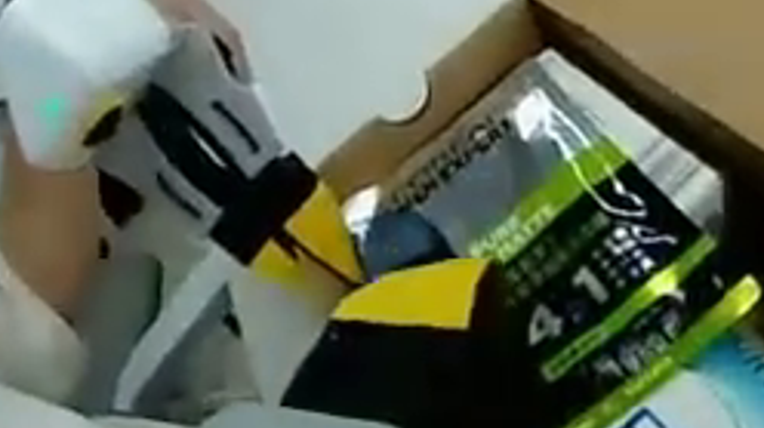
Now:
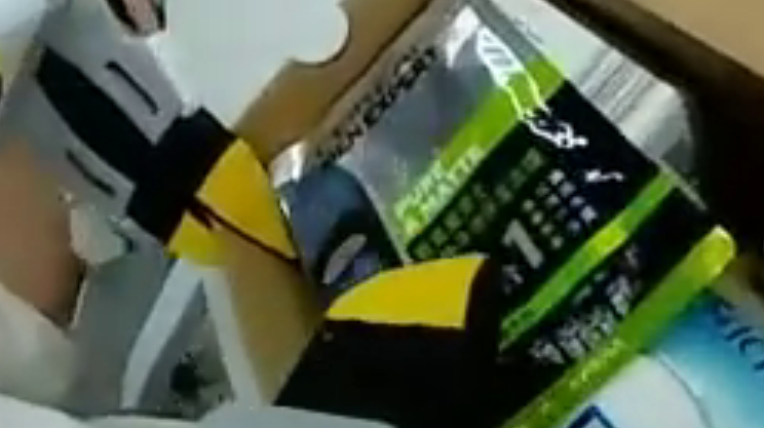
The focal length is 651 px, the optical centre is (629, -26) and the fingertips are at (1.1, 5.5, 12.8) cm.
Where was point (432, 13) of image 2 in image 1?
[505, 90]
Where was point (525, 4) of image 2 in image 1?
[588, 91]
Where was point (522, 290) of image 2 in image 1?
[589, 319]
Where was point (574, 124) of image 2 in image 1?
[636, 196]
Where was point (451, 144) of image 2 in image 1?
[525, 203]
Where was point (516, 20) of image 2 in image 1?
[582, 105]
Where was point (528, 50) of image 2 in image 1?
[594, 132]
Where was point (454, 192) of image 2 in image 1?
[528, 241]
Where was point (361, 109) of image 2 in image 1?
[437, 164]
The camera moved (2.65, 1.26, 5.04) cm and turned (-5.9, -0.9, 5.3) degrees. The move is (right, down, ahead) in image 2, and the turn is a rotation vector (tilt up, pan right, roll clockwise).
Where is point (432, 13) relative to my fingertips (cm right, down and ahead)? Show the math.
Match in image 1: (505, 90)
Lens distortion: small
With the camera's turn undone = (505, 90) rotated by (5.9, 0.9, -5.3) degrees = (525, 32)
Shift in x = 525 − 432 = 93 px
Pixels from centre = 525 − 629 = -104 px
Depth = (focal length × move right − pixels from centre × move ahead) / shift = (651 × 2.65 − (-104) × 5.04) / 93 = (1725.15 − (-524.16)) / 93 = 2249.31 / 93 = 24.2 cm
Right of the camera ≈ -7.6 cm
Down from the camera ≈ 1.5 cm
Offset = (right, down, depth) − fingertips = (-7.6, 1.5, 24.2) − (1.1, 5.5, 12.8) = (-8.7, -4.0, 11.4) cm
If I closed now, would that point be between the fingertips? no
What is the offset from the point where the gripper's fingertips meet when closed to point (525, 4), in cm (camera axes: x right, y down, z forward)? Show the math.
Match in image 1: (588, 91)
Lens distortion: small
With the camera's turn undone = (588, 91) rotated by (5.9, 0.9, -5.3) degrees = (606, 26)
Shift in x = 606 − 525 = 81 px
Pixels from centre = 606 − 629 = -23 px
Depth = (focal length × move right − pixels from centre × move ahead) / shift = (651 × 2.65 − (-23) × 5.04) / 81 = (1725.15 − (-115.92)) / 81 = 1841.07 / 81 = 22.7 cm
Right of the camera = (x − centre x) × depth / focal length = (525 − 629) × 22.7 / 651 = -3.6 cm
Down from the camera = (y − centre y) × depth / focal length = (4 − (-26)) × 22.7 / 651 = 1.0 cm
Offset = (right, down, depth) − fingertips = (-3.6, 1.0, 22.7) − (1.1, 5.5, 12.8) = (-4.7, -4.5, 9.9) cm
If I closed now, would that point be between the fingertips? no
